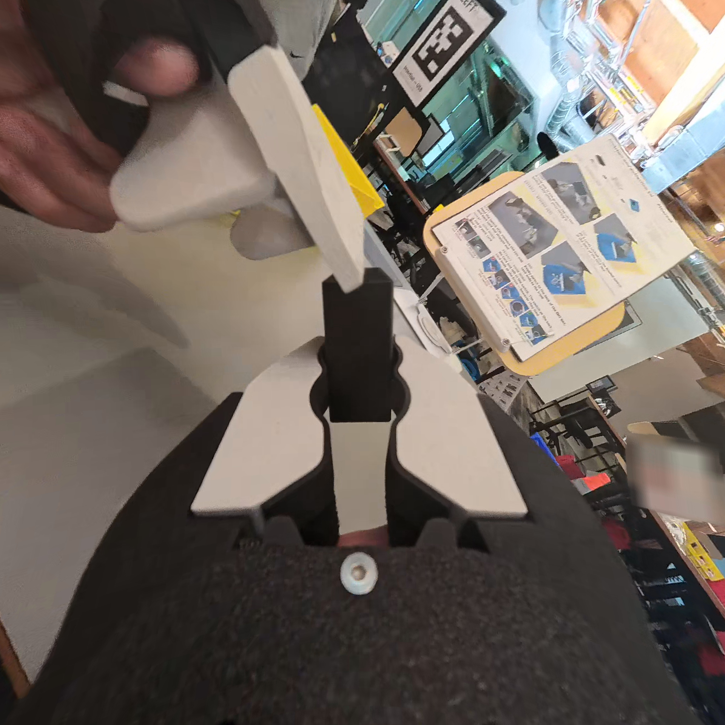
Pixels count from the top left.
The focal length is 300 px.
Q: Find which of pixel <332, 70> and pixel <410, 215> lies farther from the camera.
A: Pixel <410, 215> is farther.
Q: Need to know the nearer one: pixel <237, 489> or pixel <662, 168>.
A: Pixel <237, 489> is the nearer one.
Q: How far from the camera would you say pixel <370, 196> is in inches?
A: I'd say 17.6 inches.
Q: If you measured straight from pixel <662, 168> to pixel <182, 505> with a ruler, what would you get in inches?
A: Roughly 191.4 inches in a straight line.
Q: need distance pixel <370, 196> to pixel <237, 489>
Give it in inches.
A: roughly 18.4 inches
